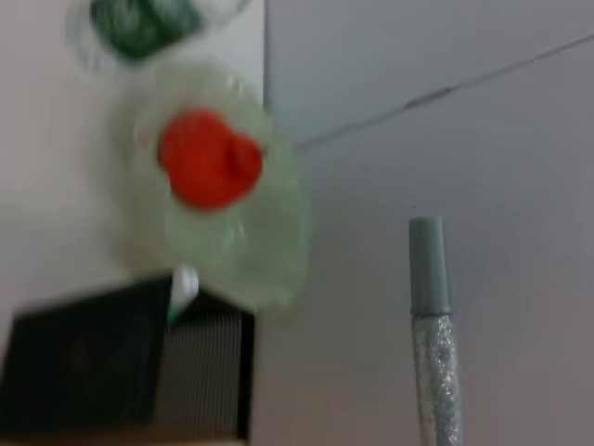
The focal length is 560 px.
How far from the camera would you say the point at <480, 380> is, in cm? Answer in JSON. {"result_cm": 39.8}
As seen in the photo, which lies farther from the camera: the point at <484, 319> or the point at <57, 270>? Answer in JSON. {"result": "point at <484, 319>"}
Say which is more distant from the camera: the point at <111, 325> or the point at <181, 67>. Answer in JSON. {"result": "point at <181, 67>"}
